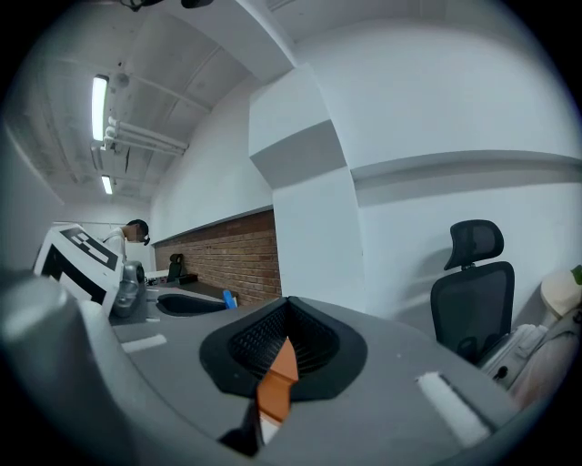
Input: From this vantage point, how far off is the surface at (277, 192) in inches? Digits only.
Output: 27.7
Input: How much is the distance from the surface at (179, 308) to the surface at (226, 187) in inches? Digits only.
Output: 42.1
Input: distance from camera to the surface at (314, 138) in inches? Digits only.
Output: 18.7
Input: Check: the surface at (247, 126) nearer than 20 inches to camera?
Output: no
